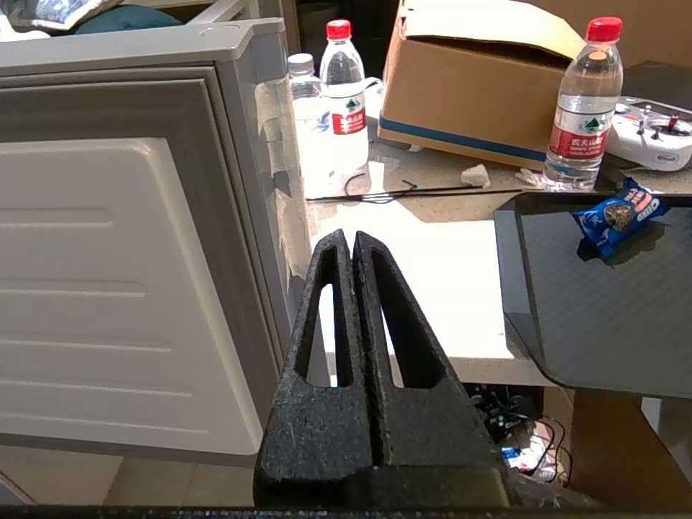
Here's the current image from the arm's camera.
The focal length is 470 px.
Question: How far does the camera sit from the point at <46, 309>?
[A] 11.9 inches
[B] 18.6 inches
[C] 7.6 inches
Answer: A

Question: Say which is more distant from the camera: the point at <83, 396> or the black tray seen at <641, 302>.
[A] the point at <83, 396>
[B] the black tray seen at <641, 302>
Answer: B

Question: In terms of distance to the camera, which is greater: the point at <161, 50> or the point at <508, 262>?
[A] the point at <508, 262>
[B] the point at <161, 50>
Answer: A

Question: Please tell me the depth of the point at <667, 343> as seen from the camera.
[A] 9.4 inches
[B] 18.6 inches
Answer: B

Question: What's the camera's distance to the point at <605, 288>?
[A] 36.5 inches
[B] 21.3 inches
Answer: B

Question: the depth at the point at <213, 440>?
[A] 26.8 inches
[B] 15.8 inches
Answer: B

Question: Please estimate how far the black tray seen at <641, 302> lies from the point at <83, 396>.
[A] 47.3 inches
[B] 22.0 inches
[C] 102.0 inches
Answer: B

